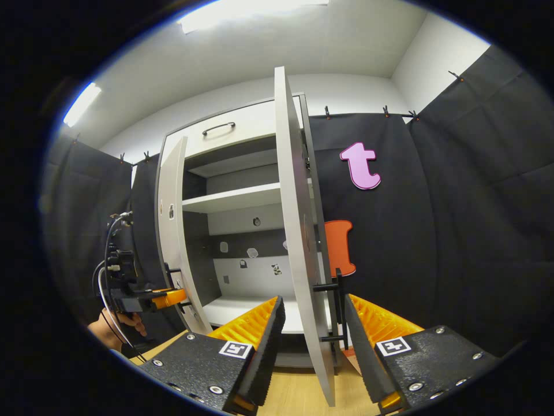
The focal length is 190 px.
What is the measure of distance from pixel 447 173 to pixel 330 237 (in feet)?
2.500

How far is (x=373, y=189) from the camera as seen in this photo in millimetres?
871

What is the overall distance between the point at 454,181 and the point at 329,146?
29.08 inches

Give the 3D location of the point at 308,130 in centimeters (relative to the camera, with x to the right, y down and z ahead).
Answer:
(7.9, -24.4, 46.9)

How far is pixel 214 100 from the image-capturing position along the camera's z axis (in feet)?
6.398

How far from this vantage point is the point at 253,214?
2.653ft

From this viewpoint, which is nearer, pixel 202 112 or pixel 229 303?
pixel 229 303

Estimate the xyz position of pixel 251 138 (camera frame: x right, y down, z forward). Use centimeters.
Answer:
(-8.2, -22.8, 50.2)

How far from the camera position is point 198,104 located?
1.991m

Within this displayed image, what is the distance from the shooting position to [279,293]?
74.1cm

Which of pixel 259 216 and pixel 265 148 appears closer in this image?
pixel 265 148

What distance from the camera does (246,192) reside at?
1.582ft

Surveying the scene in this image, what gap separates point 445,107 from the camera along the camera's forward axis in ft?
1.716

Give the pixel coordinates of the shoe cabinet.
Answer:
(229, 202)

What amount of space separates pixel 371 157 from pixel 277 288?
910 mm

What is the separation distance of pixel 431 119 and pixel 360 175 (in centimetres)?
64.2

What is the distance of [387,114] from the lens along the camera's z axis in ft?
3.067

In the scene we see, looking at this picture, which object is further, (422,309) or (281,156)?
(422,309)
